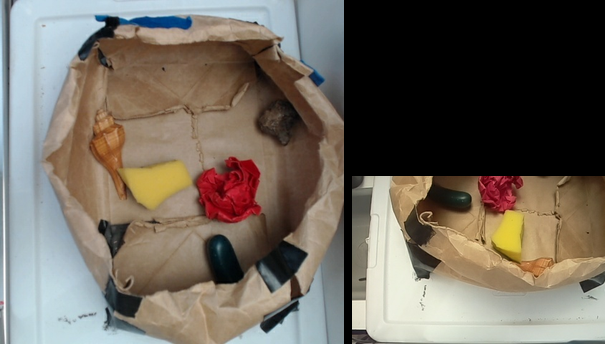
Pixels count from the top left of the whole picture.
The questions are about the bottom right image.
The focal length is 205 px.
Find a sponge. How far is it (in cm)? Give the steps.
Position in the image: (510, 235)
Edge pixels: (506, 255), (509, 210)
Size in pixels = sqrt((509 - 506)**2 + (255 - 210)**2) = 45 px
Physical size ~ 6.0 cm
Depth = focal length * physical size / size in pixels = 205 * 6.0 / 45 = 27.3 cm
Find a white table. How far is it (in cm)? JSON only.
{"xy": [502, 316], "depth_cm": 28.8}
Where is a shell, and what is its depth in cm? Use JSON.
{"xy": [536, 265], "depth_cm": 26.7}
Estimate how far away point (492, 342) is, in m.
0.285
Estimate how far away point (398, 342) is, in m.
0.293
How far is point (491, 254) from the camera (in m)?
0.168
